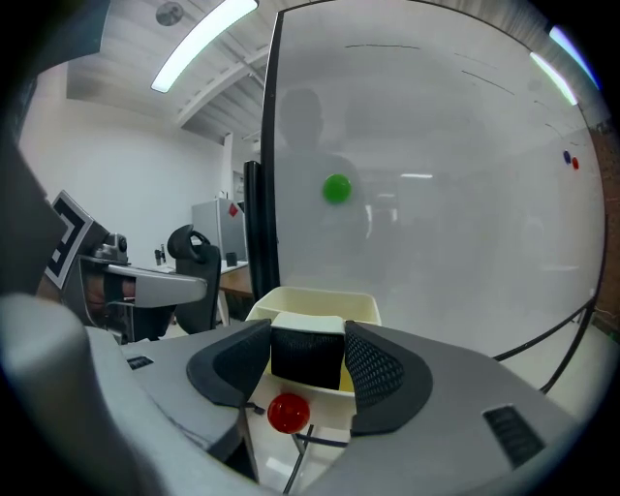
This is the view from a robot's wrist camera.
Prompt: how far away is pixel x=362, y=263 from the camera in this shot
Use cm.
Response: 15.7cm

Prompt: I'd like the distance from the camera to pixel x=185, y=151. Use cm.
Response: 168.9cm

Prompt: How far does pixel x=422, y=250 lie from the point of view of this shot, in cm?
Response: 13.8cm

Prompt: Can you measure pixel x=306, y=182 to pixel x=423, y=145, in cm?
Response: 14.3cm

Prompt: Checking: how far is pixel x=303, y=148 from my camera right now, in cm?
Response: 15.7cm

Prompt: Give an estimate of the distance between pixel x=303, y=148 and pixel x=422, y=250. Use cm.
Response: 18.0cm

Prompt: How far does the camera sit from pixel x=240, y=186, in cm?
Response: 259.8cm

